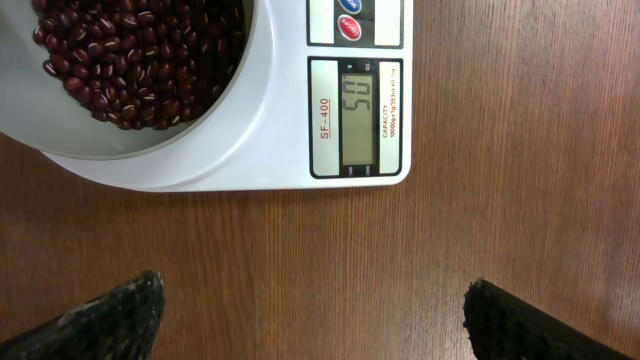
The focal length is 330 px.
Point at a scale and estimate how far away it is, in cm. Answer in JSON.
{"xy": [305, 129], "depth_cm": 18.5}
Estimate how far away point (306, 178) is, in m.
0.188
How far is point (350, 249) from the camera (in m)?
0.219
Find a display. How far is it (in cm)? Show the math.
Pixel: (358, 139)
Edge pixels: (358, 74), (358, 164)
Apparent size = 164 − 74 = 90 px
True size ≈ 5.2 cm
Depth = focal length × true size ÷ apparent size = 330 × 5.2 ÷ 90 = 19.1 cm
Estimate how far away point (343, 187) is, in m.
0.194
